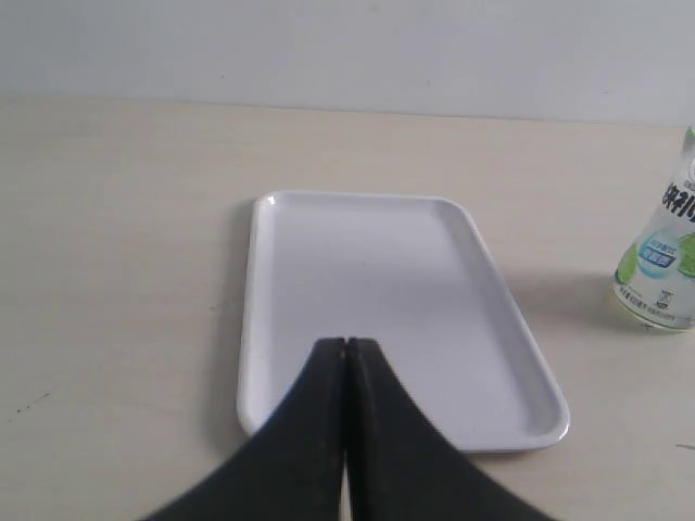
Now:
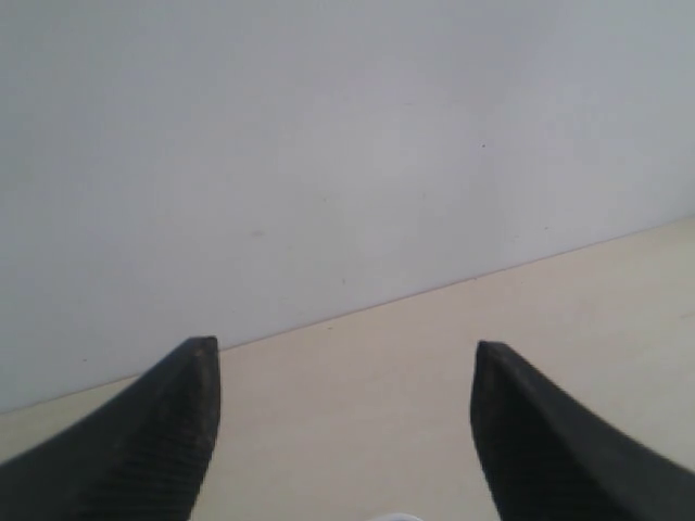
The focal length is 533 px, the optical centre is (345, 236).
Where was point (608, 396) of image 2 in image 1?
[621, 195]
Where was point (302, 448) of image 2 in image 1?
[374, 165]
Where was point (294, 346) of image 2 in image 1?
[377, 122]
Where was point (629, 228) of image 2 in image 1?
[679, 121]
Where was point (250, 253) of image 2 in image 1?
[365, 27]
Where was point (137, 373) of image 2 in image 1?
[255, 109]
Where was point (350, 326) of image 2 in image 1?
[423, 122]
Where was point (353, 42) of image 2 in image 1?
out of view
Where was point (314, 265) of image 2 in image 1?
[409, 58]
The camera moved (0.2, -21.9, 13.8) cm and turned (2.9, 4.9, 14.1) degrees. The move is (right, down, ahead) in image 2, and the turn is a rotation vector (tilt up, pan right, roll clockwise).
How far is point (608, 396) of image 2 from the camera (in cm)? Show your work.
Same point in image 1: (621, 195)
Lens distortion: small
Without the rotation = (621, 195) rotated by (-2.9, -4.9, -14.1) degrees = (551, 165)
Shift in y = 165 - 396 = -231 px
Pixels from centre = 165 - 236 = -71 px
Depth = (focal length · move down - pixels from centre · move ahead) / shift = (533 · (-21.9) - (-71) · 13.8) / (-231) = (-11672.7 - (-979.8)) / (-231) = -10692.9 / (-231) = 46.3 cm
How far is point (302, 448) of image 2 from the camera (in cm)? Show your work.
Same point in image 1: (374, 165)
Lens distortion: small
Without the rotation = (374, 165) rotated by (-2.9, -4.9, -14.1) degrees = (314, 193)
Shift in y = 193 - 448 = -255 px
Pixels from centre = 193 - 236 = -43 px
Depth = (focal length · move down - pixels from centre · move ahead) / shift = (533 · (-21.9) - (-43) · 13.8) / (-255) = (-11672.7 - (-593.4)) / (-255) = -11079.3 / (-255) = 43.4 cm
